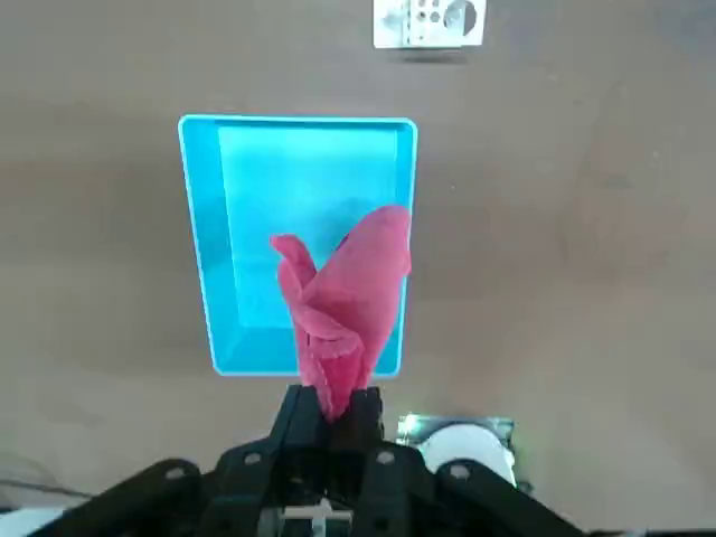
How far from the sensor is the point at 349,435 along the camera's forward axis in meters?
0.115

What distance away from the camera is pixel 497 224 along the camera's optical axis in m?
0.588

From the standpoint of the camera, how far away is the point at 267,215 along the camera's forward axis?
57.9cm

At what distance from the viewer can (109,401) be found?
0.718 metres

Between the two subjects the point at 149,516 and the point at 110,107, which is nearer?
the point at 149,516

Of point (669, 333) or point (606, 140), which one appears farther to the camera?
point (669, 333)

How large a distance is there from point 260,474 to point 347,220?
0.503 metres

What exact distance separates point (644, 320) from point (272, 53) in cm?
64.9

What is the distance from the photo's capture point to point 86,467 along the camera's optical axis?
2.579 feet

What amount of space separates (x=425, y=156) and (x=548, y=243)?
0.707 feet

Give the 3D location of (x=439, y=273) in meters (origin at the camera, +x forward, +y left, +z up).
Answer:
(0.620, -0.111, -0.001)

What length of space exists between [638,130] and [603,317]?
27.4 cm

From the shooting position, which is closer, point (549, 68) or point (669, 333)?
point (549, 68)

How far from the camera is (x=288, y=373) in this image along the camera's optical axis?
578mm

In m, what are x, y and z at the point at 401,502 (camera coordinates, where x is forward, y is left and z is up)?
(0.084, -0.008, -0.045)

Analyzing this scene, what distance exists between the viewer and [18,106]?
1.690 ft

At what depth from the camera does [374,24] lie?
48.1cm

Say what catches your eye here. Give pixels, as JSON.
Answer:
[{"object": "pink-red rag", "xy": [340, 297]}]
